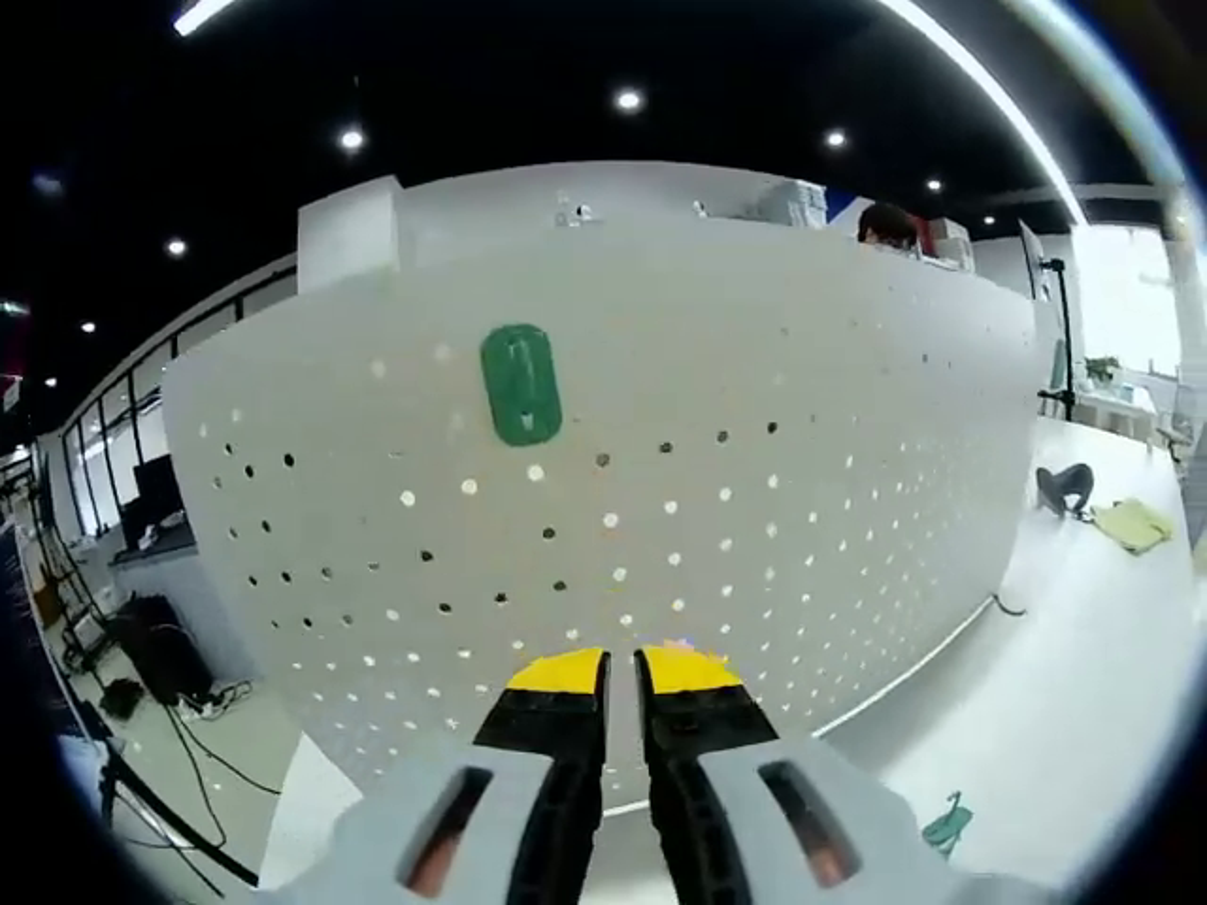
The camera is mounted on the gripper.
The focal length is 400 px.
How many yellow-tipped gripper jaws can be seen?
Two
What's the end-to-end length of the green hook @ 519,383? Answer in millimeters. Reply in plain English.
Taking its longest dimension, the green hook @ 519,383 measures about 45 mm.
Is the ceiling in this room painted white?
No, it's black.
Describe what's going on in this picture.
A gripper with yellow-tipped jaws faces a pale board full of small holes, which has a green rounded piece stuck on it. To the right is a white tabletop with a few small items, and to the left are cables and dark equipment on the floor. Behind the board is an indoor space with bright ceiling lights.
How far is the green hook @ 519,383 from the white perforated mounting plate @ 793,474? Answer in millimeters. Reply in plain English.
The direct distance between the green hook @ 519,383 and the white perforated mounting plate @ 793,474 works out to 131 mm.
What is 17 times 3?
51
